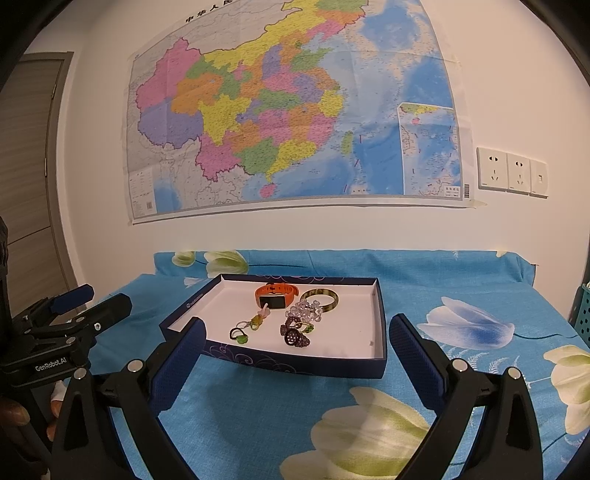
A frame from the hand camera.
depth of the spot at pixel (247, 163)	44.9cm
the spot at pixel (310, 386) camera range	20.6cm
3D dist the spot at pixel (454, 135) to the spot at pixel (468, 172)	8.0cm
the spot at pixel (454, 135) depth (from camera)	32.2cm
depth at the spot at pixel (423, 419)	14.0cm
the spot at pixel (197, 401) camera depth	18.6cm
